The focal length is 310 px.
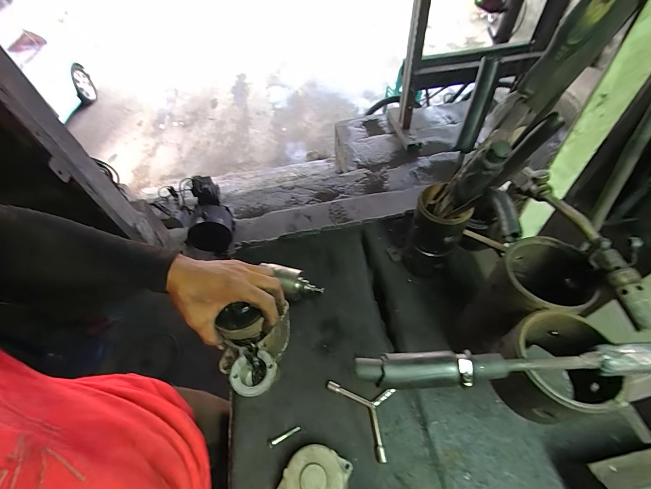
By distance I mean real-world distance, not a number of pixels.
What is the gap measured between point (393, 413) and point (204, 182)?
1.498 m

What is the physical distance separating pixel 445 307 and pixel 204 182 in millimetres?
1448

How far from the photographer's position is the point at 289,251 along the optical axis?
25.85 inches

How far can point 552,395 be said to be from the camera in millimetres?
258

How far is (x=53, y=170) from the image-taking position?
102.9 cm

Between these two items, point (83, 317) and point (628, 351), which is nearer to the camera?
point (628, 351)

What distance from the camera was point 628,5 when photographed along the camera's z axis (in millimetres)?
283

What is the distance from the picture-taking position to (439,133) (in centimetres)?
261.3

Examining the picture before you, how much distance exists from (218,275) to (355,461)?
1.052ft

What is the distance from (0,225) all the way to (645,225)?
2.148 meters

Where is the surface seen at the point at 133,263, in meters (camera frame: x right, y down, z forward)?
(-0.239, 0.024, 0.384)

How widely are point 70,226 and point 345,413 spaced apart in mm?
448

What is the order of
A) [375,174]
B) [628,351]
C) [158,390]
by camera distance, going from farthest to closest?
1. [375,174]
2. [158,390]
3. [628,351]

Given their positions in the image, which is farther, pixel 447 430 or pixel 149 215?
pixel 149 215

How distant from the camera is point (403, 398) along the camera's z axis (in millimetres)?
469

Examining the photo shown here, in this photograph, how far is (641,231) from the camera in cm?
146.2

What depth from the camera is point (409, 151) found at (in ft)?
8.273

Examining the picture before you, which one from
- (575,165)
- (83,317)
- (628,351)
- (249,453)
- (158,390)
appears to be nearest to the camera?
(628,351)

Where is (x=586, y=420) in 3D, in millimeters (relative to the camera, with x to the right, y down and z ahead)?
(365, 245, 433)

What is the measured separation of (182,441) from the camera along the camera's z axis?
1.489 ft

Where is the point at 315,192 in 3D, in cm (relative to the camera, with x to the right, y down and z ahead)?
(-7.5, -39.4, 235.1)

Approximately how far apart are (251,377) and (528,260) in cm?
38.9
